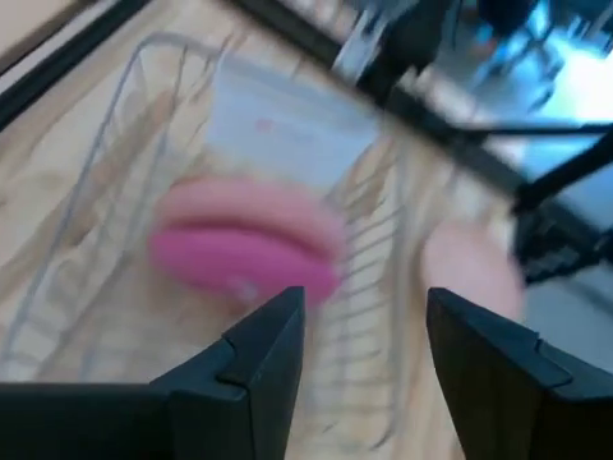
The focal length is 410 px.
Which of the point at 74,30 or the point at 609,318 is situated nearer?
the point at 74,30

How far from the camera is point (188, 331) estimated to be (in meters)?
0.475

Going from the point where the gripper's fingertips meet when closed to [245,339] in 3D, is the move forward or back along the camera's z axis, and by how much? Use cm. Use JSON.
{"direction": "back", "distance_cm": 3.5}

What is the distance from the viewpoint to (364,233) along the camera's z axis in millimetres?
624

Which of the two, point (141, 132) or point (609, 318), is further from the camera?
point (609, 318)

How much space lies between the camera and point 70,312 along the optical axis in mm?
438

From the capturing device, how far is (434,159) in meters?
0.750

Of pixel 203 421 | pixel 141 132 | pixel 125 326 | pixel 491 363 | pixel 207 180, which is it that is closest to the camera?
pixel 203 421

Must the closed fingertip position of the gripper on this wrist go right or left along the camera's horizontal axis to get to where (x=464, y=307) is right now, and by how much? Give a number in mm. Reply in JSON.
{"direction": "right", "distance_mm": 18}

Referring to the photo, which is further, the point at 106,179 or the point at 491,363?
the point at 106,179

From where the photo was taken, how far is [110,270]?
1.536 ft

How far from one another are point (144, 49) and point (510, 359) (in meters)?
0.646

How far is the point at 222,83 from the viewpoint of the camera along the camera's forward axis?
0.624 metres

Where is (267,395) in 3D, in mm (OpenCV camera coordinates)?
(-6, 27, 68)

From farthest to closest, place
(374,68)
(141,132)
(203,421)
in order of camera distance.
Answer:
(374,68) → (141,132) → (203,421)

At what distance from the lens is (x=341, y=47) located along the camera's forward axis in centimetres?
73.2

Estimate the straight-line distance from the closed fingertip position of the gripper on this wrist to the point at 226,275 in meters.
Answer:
0.267

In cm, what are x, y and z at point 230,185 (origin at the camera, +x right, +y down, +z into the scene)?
(-6.6, -3.8, 36.6)

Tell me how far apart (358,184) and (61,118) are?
40.7cm

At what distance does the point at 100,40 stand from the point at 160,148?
17.2 cm

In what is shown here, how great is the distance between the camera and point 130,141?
0.532 meters

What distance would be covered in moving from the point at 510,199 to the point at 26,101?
0.782 meters

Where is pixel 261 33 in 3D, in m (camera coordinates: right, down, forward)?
(-0.075, -0.326, 0.691)

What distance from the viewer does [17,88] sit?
1.600ft

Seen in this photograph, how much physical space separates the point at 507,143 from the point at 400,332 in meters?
0.473

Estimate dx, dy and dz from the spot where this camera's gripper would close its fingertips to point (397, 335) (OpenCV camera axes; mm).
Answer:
(114, 129, 469)

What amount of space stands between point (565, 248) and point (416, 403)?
0.504m
